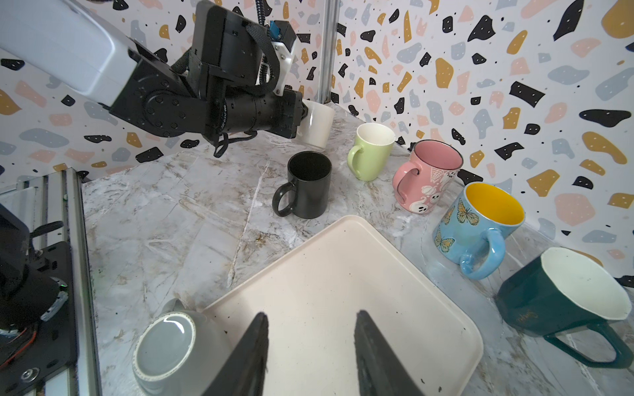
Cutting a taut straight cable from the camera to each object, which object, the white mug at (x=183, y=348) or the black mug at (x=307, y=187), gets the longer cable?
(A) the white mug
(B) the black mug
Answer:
B
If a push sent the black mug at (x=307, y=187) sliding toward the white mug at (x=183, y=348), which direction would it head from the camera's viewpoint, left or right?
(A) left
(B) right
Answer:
A
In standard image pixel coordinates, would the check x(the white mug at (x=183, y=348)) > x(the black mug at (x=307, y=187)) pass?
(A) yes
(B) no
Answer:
B
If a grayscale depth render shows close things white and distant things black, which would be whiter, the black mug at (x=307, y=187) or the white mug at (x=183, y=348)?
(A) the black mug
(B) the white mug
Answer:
B
